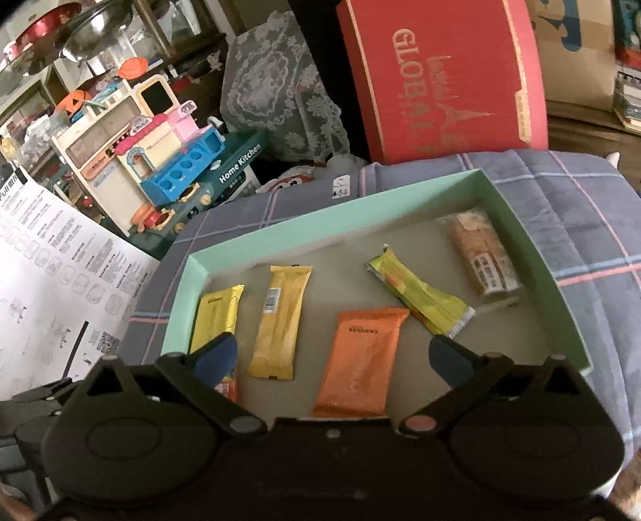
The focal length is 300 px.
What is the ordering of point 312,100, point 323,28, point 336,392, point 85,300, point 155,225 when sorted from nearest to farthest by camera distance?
point 336,392
point 85,300
point 323,28
point 155,225
point 312,100

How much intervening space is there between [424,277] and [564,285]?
15.1 centimetres

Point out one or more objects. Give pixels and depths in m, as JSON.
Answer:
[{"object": "orange packet", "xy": [360, 356], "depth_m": 0.242}, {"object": "shallow mint-green box", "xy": [320, 224], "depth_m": 0.343}, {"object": "toy kitchen", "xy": [160, 160], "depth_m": 0.743}, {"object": "brown bar", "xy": [483, 256], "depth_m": 0.250}, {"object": "yellow-green bar", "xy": [416, 296], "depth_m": 0.262}]

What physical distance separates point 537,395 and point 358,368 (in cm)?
19.1

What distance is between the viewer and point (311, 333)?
29.6cm

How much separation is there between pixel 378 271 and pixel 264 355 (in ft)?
0.466

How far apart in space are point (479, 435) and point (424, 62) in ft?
1.725

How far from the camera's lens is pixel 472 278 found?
0.264 meters

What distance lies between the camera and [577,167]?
31.8 cm

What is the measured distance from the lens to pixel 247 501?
3.5 centimetres

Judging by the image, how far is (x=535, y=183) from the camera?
0.322 m

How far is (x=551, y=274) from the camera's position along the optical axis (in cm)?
18.8

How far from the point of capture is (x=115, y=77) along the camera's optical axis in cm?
65.5

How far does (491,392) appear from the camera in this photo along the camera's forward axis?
64 mm

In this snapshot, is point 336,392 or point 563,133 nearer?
point 336,392

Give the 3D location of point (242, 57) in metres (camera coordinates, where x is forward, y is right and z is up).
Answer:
(0.879, -0.336, 0.774)

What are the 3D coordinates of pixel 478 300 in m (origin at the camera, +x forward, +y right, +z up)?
(0.255, 0.137, -0.034)

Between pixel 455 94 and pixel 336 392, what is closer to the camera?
pixel 336 392
